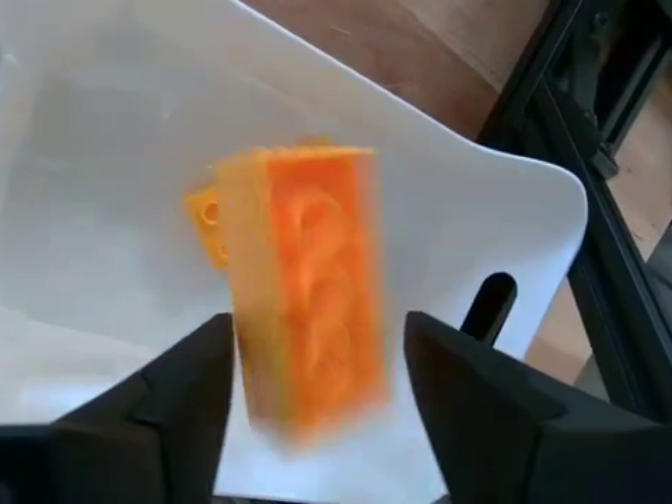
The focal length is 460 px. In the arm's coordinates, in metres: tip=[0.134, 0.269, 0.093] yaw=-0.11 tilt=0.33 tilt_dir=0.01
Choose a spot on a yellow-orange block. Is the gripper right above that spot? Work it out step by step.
Yellow-orange block: pixel (199, 202)
Going straight down, the gripper lands at: (232, 225)
Error right in the picture ≈ -0.014 m
Error up in the picture ≈ 0.012 m
Picture right, in the arm's axes = (cos(yaw), sin(yaw)) = (cos(-0.11), sin(-0.11)) = (0.994, -0.110)
Picture up, in the arm's axes = (-sin(yaw), cos(yaw)) = (0.110, 0.994)
Move = error right × picture right + error up × picture up = -0.014 × (0.994, -0.110) + 0.012 × (0.110, 0.994) = (-0.013, 0.013) m
New position = tip + move = (0.134, 0.269) + (-0.013, 0.013) = (0.121, 0.282) m
Length of the move = √((-0.013)² + 0.013²) = 0.018 m
Lined up (within 0.02 m)? 0.018 < 0.02, so yes
